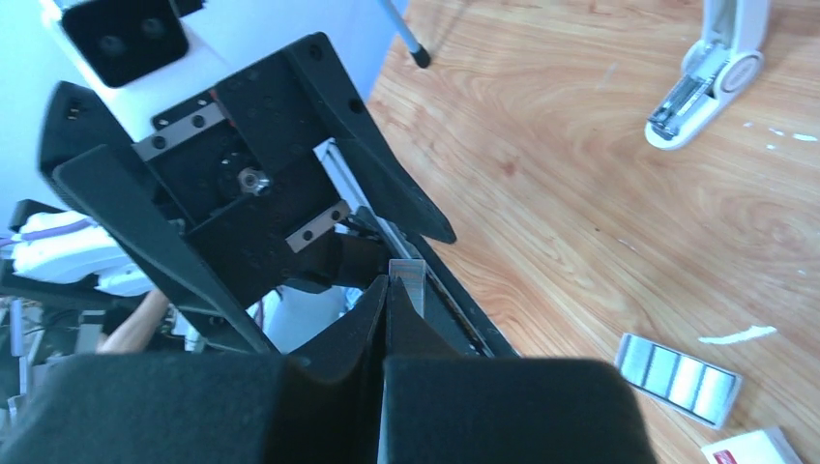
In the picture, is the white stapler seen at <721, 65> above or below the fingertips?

above

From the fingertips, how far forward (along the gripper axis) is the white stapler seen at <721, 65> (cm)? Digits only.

13.3

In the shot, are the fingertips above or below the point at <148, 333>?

above

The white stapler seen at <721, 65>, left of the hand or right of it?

right

